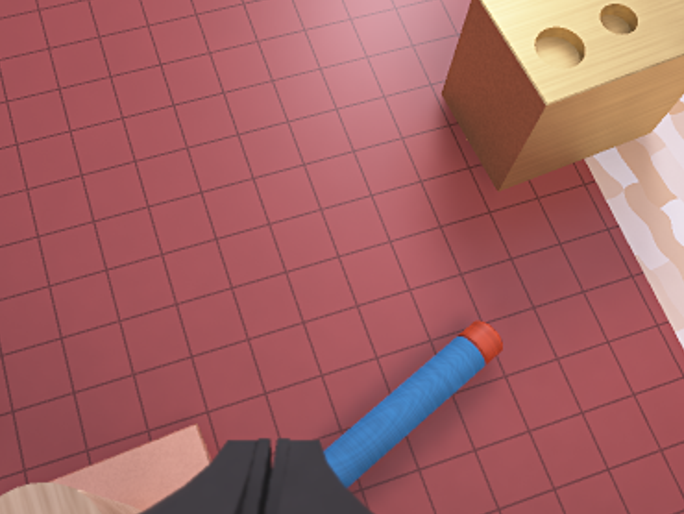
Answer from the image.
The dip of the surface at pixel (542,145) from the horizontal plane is 90°.
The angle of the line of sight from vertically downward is 25°.
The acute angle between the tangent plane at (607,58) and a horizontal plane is 0°.
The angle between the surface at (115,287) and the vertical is 90°.
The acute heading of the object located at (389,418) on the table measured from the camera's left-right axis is 41°.
